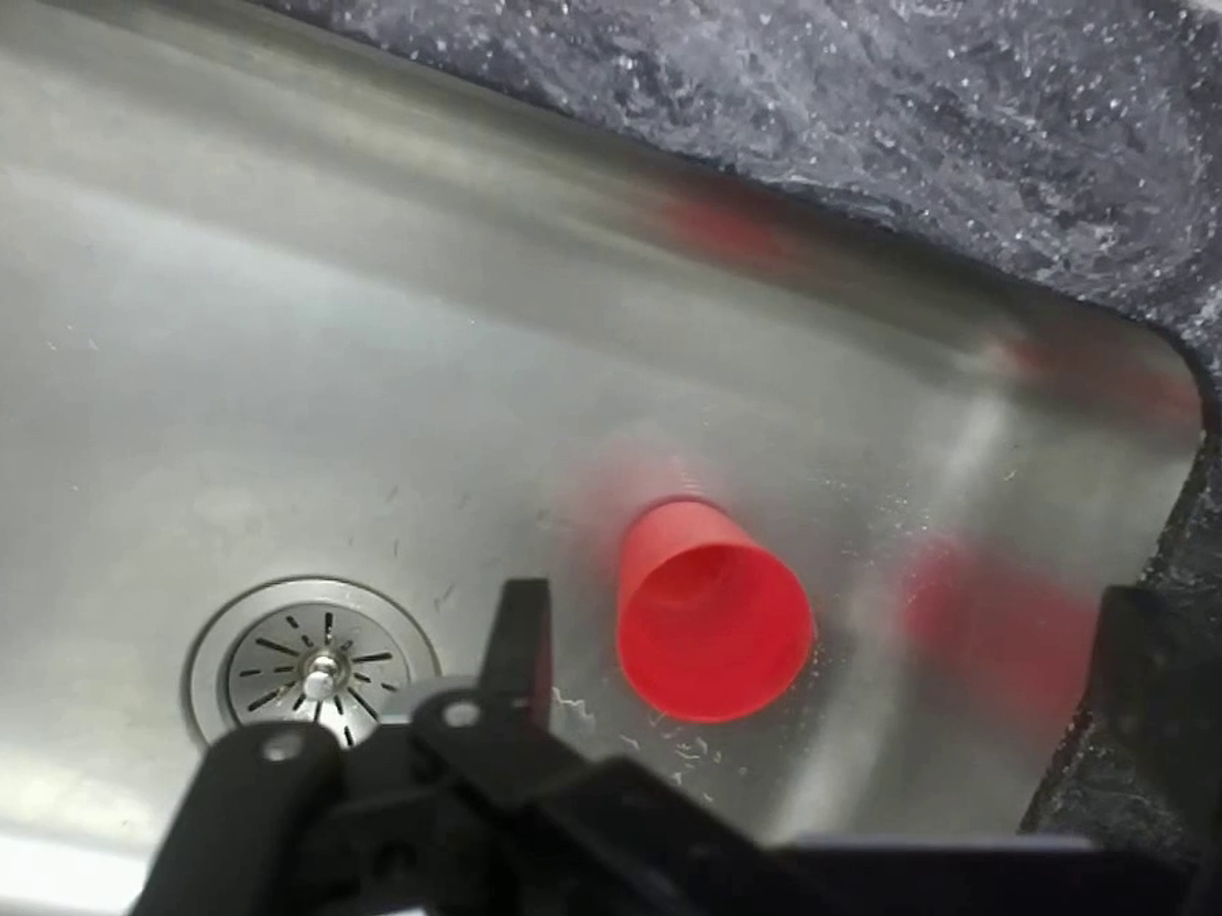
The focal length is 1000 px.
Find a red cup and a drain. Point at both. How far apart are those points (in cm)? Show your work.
Red cup: at (714, 625), depth ≈ 44.1 cm
Drain: at (313, 646), depth ≈ 47.5 cm
Difference across the image ≈ 18.8 cm
Depth difference = 47.5 − 44.1 = 3.4 cm
Total distance = √(difference across the image² + depth difference²) = √(18.8² + 3.4²) = 19.1 cm
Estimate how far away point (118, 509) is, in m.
0.44
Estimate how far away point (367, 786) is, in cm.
11.1
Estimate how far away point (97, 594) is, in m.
0.45
